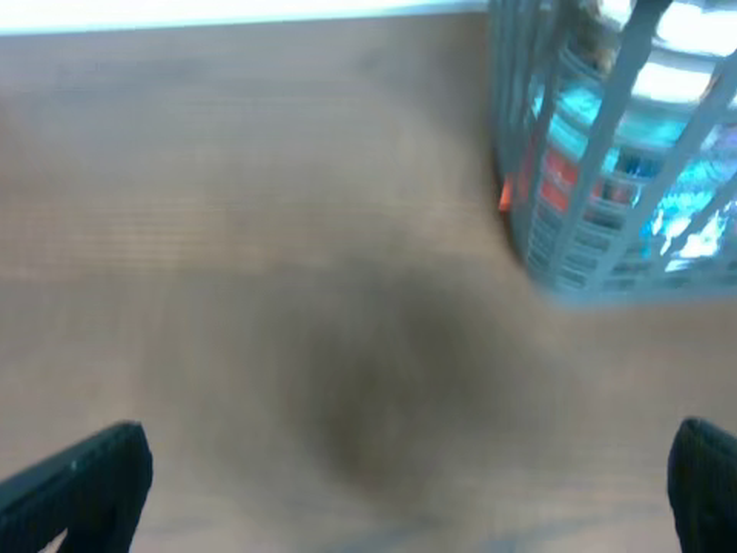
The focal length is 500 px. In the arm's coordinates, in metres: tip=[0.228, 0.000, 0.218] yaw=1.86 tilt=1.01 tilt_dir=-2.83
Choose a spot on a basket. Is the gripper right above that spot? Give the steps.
Basket: pixel (682, 129)
Going straight down, the gripper lands at: (395, 540)
Offset right in the image: about 0.115 m
Offset up in the image: about 0.131 m
Image right, in the arm's axes = (cos(yaw), sin(yaw)) = (cos(1.86), sin(1.86)) = (-0.285, 0.958)
Image up, in the arm's axes = (-sin(yaw), cos(yaw)) = (-0.958, -0.285)
Move = offset right * image right + offset up * image up = 0.115 * (-0.285, 0.958) + 0.131 * (-0.958, -0.285) = (-0.158, 0.073) m
New position = tip + move = (0.228, 0.000) + (-0.158, 0.073) = (0.070, 0.073) m
Length of the move = sqrt((-0.158)^2 + 0.073^2) = 0.174 m
Lined up (within 0.02 m)? 0.174 >= 0.02, so no
